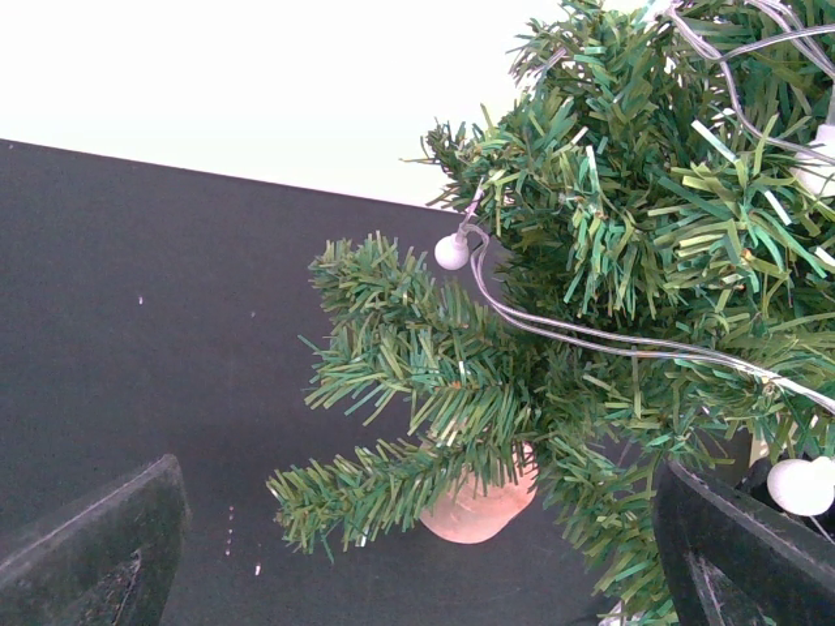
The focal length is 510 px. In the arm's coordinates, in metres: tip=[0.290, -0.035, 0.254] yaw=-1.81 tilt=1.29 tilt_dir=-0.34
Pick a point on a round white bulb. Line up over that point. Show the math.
Round white bulb: pixel (801, 485)
Where the gripper would land: below the picture
Gap right in the picture ≈ 0.119 m
Gap up in the picture ≈ 0.028 m
Picture right, in the arm's axes = (cos(yaw), sin(yaw)) = (cos(-1.81), sin(-1.81)) = (-0.237, -0.972)
Picture up, in the arm's axes = (-sin(yaw), cos(yaw)) = (0.972, -0.237)
Move = gap right × picture right + gap up × picture up = 0.119 × (-0.237, -0.972) + 0.028 × (0.972, -0.237) = (-0.001, -0.122) m
New position = tip + move = (0.290, -0.035) + (-0.001, -0.122) = (0.289, -0.157) m
Distance to move = √((-0.001)² + (-0.122)²) = 0.122 m
Lined up already (within 0.02 m)? 0.122 ≥ 0.02, so no
